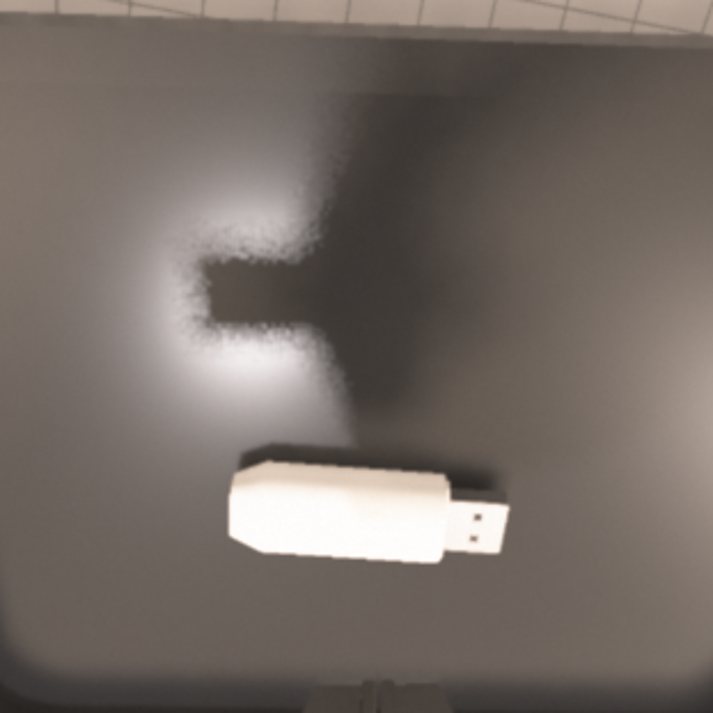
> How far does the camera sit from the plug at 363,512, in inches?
6.2 inches.
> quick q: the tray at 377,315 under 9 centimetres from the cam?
nope
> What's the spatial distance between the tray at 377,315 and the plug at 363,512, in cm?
Around 3.8 centimetres, point to point.
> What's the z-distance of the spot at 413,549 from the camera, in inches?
About 6.4 inches from the camera.
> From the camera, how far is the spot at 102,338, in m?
Depth: 0.153 metres.
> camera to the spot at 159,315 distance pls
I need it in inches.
It's about 5.9 inches away.
